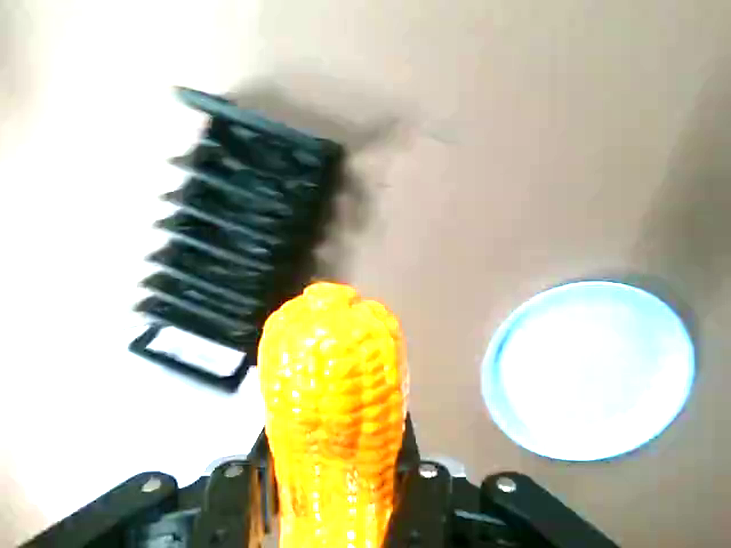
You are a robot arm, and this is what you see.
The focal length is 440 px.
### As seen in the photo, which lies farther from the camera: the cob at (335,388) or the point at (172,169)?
point at (172,169)

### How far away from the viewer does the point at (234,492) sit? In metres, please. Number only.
0.099

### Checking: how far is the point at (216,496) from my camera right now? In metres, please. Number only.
0.097

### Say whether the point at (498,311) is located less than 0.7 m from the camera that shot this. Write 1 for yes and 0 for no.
1

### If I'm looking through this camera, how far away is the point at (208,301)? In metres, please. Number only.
0.381

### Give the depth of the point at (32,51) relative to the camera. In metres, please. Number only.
0.392

